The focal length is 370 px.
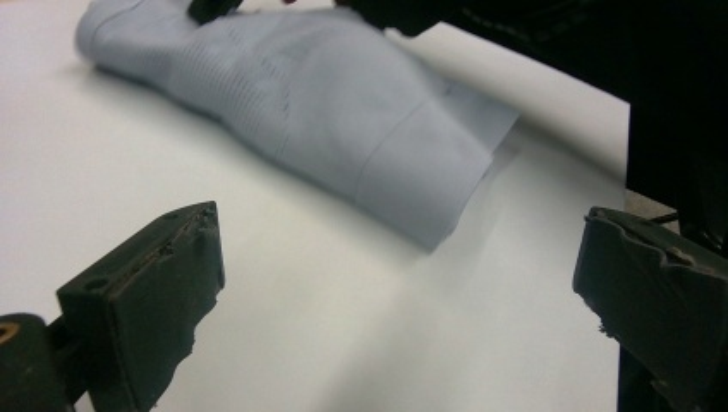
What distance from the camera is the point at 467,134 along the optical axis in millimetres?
218

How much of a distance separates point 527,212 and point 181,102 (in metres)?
0.25

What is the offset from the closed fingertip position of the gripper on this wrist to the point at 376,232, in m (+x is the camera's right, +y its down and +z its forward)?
(-0.002, 0.008, 0.102)

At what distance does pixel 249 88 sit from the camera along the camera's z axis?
8.83 inches

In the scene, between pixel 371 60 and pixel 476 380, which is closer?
pixel 476 380

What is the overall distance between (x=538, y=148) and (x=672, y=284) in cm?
27.6

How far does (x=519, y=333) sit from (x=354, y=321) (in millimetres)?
85

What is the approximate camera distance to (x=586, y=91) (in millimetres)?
430

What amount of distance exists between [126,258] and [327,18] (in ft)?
0.77

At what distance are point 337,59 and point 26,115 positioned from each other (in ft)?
0.62

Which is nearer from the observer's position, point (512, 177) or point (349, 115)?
point (349, 115)

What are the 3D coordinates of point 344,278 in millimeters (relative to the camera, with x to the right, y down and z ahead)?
(-10, 37, 189)

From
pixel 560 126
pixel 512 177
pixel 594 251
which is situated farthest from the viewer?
pixel 560 126

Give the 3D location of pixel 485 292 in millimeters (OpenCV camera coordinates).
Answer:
(65, 47, 201)

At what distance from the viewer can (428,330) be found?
0.587ft

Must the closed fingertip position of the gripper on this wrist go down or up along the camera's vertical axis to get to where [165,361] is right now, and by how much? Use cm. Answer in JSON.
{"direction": "down", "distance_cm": 2.2}

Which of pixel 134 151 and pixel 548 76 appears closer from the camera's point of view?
pixel 134 151

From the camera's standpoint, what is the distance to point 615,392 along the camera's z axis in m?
0.18

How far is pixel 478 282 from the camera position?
0.20 metres

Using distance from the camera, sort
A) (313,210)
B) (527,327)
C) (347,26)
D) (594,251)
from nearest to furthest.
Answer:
(594,251)
(527,327)
(313,210)
(347,26)

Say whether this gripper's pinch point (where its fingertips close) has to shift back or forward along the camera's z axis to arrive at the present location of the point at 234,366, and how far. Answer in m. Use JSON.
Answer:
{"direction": "forward", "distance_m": 0.036}

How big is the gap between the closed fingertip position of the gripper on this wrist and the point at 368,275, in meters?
0.09

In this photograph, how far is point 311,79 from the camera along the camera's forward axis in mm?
224

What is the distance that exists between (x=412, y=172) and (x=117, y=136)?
180 millimetres

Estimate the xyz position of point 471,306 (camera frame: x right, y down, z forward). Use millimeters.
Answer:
(56, 52, 194)

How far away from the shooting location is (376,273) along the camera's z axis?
19.6cm

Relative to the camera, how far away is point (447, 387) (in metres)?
0.16
